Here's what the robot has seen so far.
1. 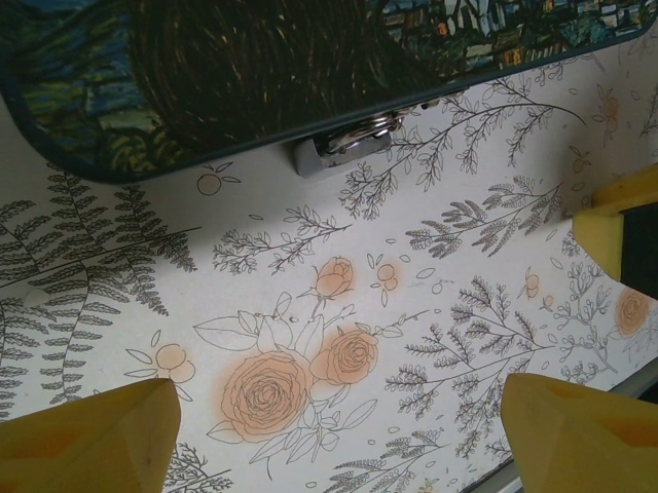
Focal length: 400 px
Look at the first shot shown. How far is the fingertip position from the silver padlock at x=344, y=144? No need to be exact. Approx. 3 inches.
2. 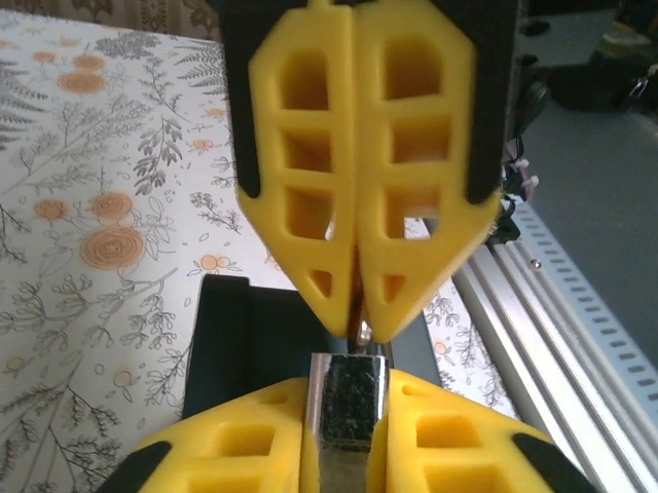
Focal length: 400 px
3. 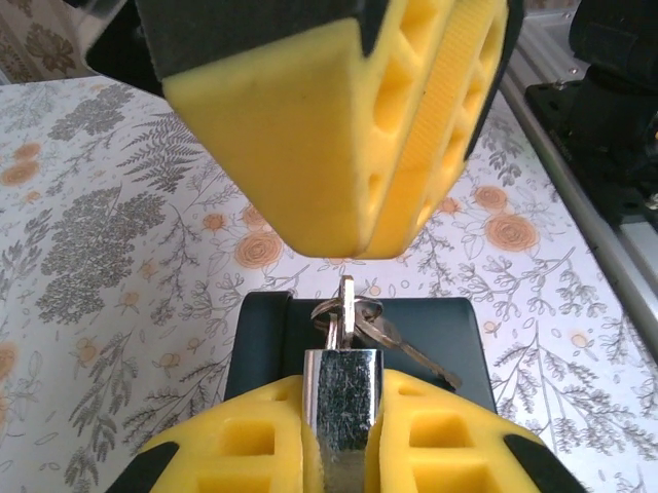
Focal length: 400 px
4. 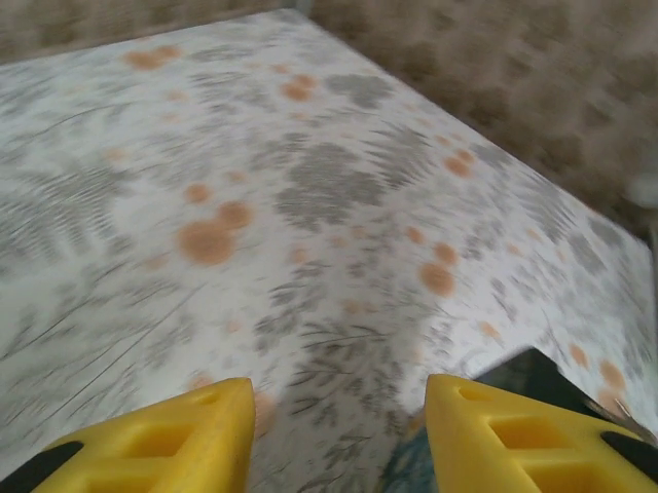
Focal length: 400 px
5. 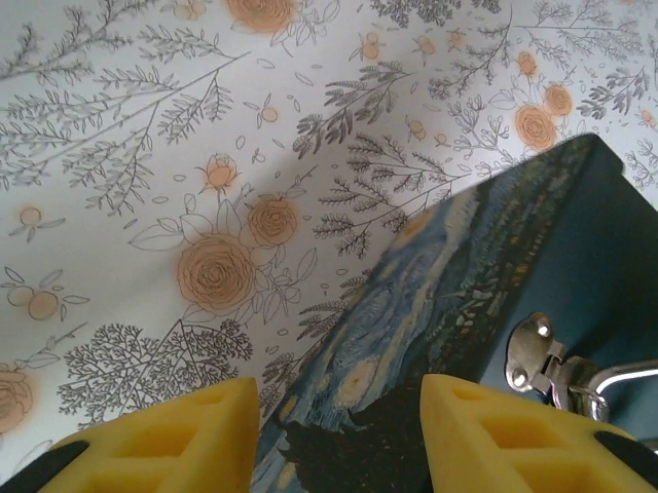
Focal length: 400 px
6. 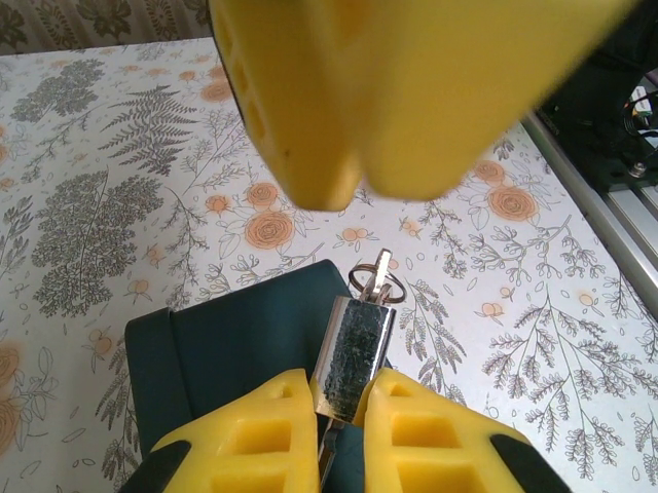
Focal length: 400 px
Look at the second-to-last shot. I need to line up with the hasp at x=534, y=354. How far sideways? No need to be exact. Right 2 inches.
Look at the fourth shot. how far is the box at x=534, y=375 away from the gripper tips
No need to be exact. Approx. 5 inches.
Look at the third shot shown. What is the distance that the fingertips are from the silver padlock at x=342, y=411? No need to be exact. Approx. 1 inch.
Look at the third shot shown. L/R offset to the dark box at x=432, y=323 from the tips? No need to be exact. Right 1 inch.
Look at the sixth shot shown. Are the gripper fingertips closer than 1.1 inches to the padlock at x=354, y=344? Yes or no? Yes.
